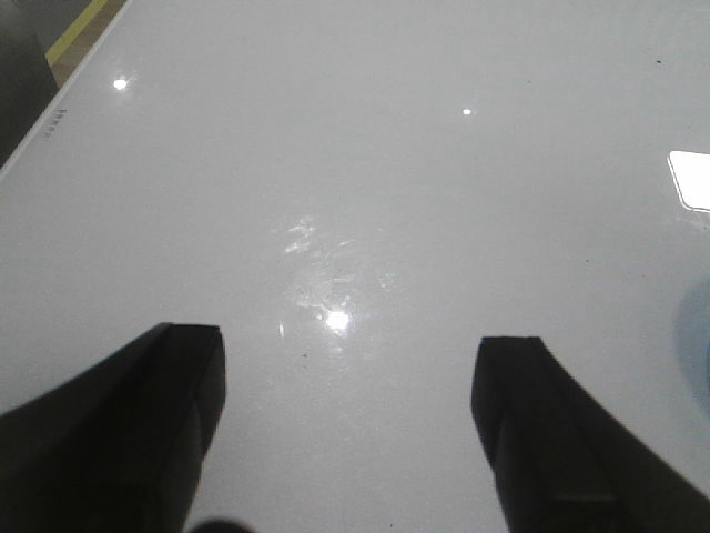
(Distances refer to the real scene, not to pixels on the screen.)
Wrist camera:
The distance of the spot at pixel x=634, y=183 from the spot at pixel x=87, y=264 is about 46.4 centimetres.
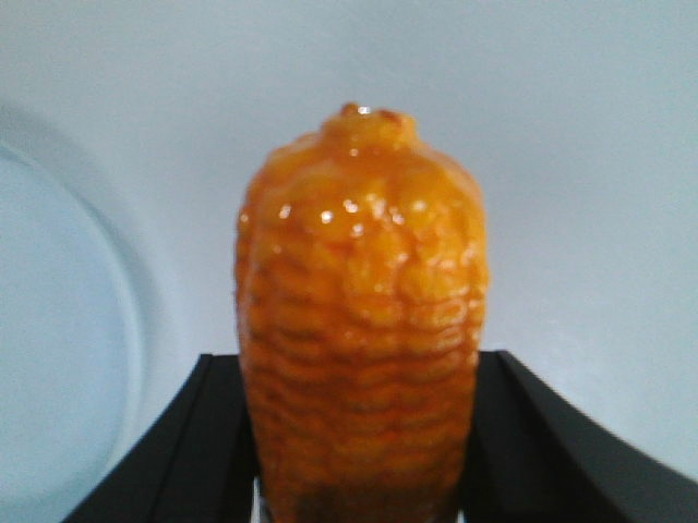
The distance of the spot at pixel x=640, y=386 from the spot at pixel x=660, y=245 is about 5.2 centimetres.
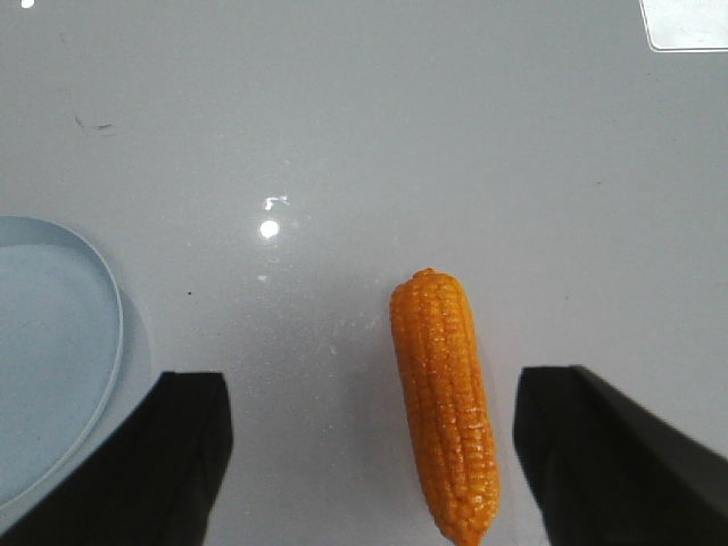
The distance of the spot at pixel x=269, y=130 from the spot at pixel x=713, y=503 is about 37.5 centimetres.
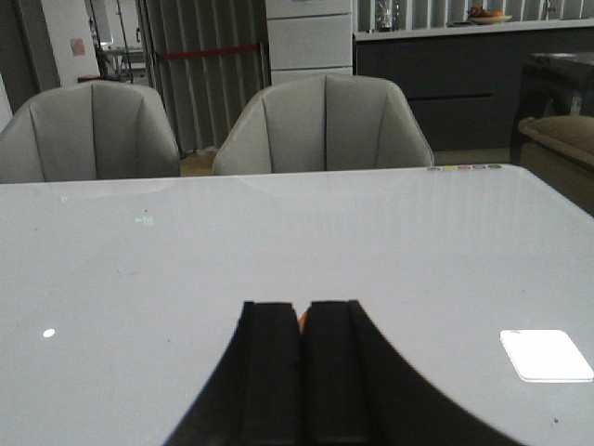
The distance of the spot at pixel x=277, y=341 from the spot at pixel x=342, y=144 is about 97.9 centimetres.
